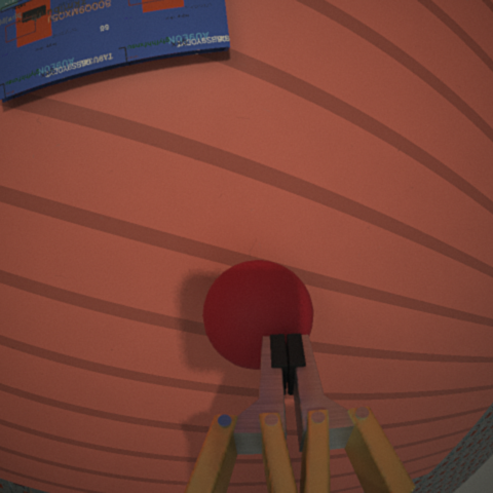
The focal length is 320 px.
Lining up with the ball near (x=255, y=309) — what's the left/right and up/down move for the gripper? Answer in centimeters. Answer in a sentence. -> The in-plane displacement between the gripper axis and the ball near (x=255, y=309) amounts to 1.3 centimeters to the left and 1.5 centimeters up.
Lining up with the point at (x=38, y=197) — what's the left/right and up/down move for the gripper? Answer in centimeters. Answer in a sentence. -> The in-plane displacement between the gripper axis and the point at (x=38, y=197) amounts to 12.5 centimeters to the left and 5.9 centimeters up.
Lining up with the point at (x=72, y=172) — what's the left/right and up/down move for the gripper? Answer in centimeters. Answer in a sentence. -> The in-plane displacement between the gripper axis and the point at (x=72, y=172) amounts to 10.4 centimeters to the left and 6.9 centimeters up.
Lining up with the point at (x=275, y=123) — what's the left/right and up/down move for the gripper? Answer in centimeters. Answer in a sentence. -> The in-plane displacement between the gripper axis and the point at (x=275, y=123) amounts to 0.2 centimeters to the left and 8.3 centimeters up.
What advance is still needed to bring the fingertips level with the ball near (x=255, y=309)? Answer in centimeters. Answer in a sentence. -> Along the gripper's pointing direction, the ball near (x=255, y=309) lies ahead of the fingertips by 1.0 centimeters.
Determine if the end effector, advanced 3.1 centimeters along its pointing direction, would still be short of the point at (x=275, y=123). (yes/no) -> yes
